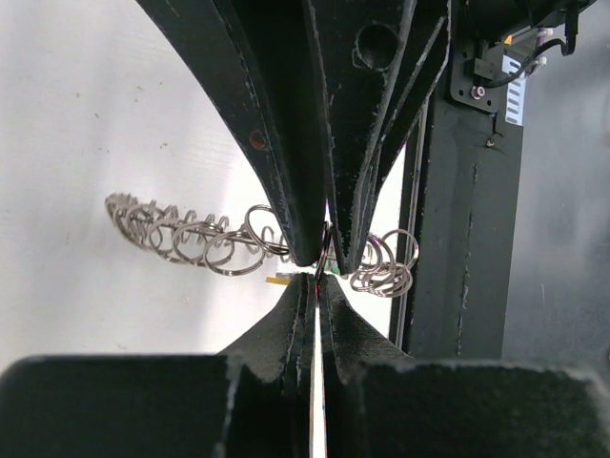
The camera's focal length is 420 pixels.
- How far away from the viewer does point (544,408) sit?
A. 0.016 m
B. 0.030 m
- B.
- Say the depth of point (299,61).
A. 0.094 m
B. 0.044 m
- A.
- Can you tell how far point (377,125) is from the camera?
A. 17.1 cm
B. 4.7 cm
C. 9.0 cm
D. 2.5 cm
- C.
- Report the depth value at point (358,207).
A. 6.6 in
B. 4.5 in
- B.
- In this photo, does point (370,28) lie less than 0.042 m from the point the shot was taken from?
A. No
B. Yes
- A.
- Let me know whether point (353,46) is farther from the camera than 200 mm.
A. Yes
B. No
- B.
